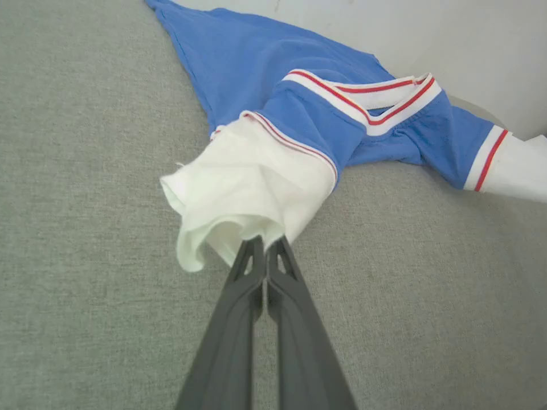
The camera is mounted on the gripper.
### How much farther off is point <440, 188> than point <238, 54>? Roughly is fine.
Roughly 0.04 m.

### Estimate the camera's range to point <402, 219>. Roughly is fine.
Roughly 0.26 m.

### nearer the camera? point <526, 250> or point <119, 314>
The closer one is point <119, 314>.

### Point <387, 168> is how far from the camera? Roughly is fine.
I'd say 0.29 m.

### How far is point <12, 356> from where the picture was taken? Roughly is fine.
Depth: 0.12 m.

